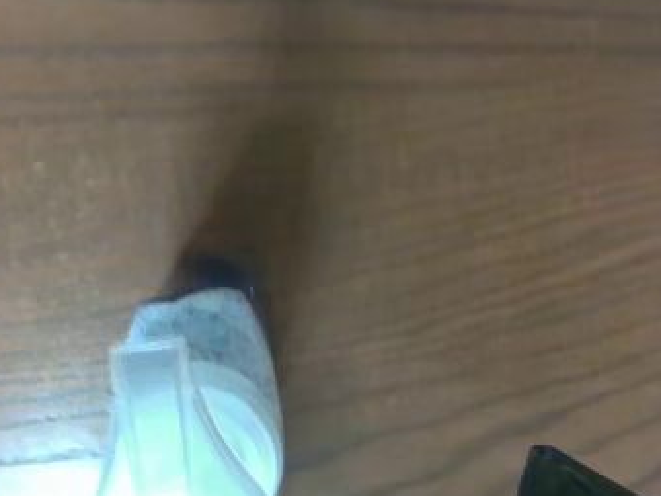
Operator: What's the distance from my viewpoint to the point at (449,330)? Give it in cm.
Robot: 28.2
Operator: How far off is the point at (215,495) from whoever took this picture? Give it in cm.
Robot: 9.8
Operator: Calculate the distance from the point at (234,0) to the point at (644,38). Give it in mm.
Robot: 170
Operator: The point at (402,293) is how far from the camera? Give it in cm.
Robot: 27.8
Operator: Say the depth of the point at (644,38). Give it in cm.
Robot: 28.8
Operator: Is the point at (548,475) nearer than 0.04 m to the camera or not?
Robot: no
